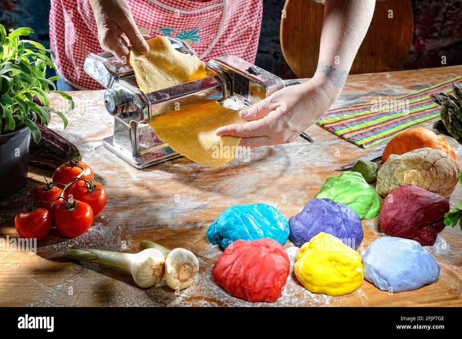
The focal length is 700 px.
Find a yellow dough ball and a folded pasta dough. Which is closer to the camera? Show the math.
Yellow dough ball: at (329, 266), depth ≈ 86.5 cm
Folded pasta dough: at (189, 120), depth ≈ 109.4 cm
Compare the depths: 86.5 < 109.4
Answer: yellow dough ball
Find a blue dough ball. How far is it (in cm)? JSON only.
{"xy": [248, 225], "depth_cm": 93.7}
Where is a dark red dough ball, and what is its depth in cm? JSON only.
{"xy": [253, 269], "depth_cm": 85.7}
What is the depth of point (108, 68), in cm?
109.3
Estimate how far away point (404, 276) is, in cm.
86.0
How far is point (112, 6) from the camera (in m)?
1.12
